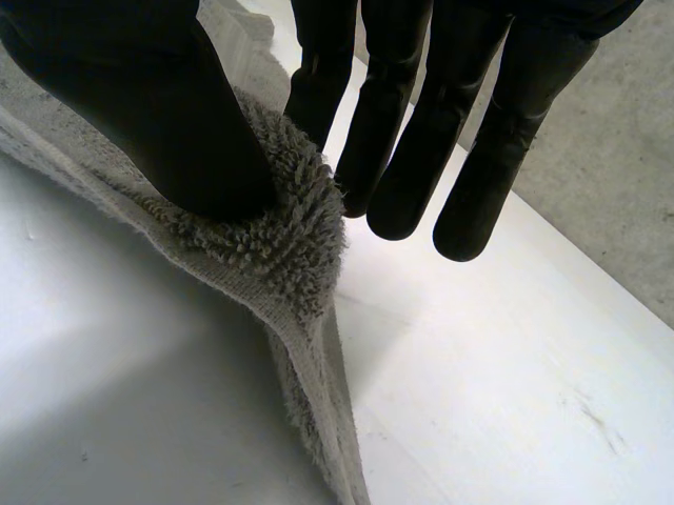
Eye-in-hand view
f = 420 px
How far away from the viewer does the surface at [52, 291] sit? Answer in a sentence.

That's 0.154 meters.

How far away from the viewer does the surface at [634, 431] sit? Answer in a sentence.

That's 0.300 meters.

How far away from the viewer does the surface at [558, 378] sit? Answer in a sentence.

That's 0.298 meters.

How far away from the viewer does the surface at [176, 395] sit? Answer in a sentence.

That's 0.150 meters.

How far away from the viewer does the surface at [596, 447] sit? Answer in a sentence.

That's 0.262 meters.

How far away from the viewer does the surface at [171, 456] sit? Answer in a sentence.

That's 0.136 meters.

Estimate the real-world distance between the surface at [596, 447] and the surface at [52, 291]. Tell me briefly.

Estimated: 0.314 meters.

If I'm looking through this camera, how far away is the surface at [524, 275]? Tell me briefly.

Maybe 0.406 meters.

